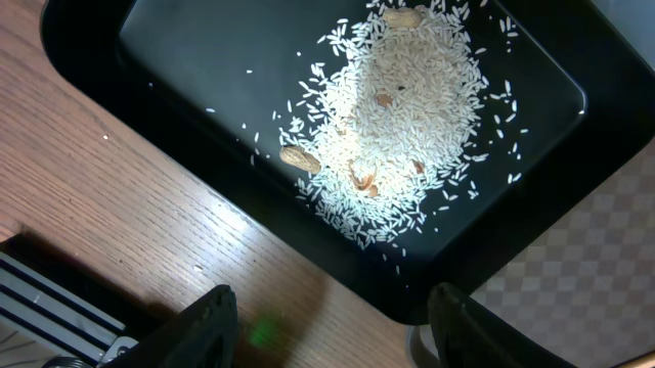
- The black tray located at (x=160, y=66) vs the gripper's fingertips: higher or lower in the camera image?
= higher
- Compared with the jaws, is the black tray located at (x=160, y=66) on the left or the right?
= left
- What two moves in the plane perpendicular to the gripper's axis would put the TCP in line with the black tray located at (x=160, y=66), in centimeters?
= left 10.4, up 4.8
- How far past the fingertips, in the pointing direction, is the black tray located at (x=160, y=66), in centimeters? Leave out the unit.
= 14.3
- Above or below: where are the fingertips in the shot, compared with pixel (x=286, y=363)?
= above
